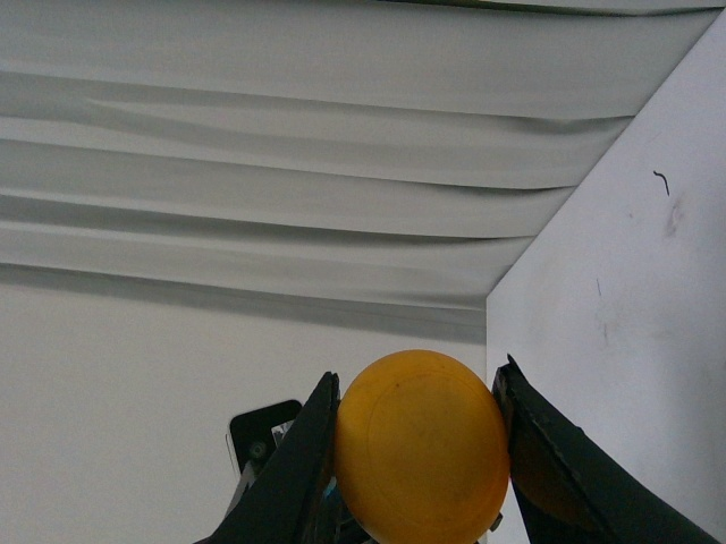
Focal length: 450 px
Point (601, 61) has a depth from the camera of 0.361 m.
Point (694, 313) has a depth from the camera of 0.332 m.
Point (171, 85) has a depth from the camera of 0.367 m.
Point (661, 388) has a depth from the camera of 0.361 m.
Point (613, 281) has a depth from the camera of 0.444 m.
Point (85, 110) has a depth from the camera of 0.413 m.
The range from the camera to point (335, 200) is 0.549 m.
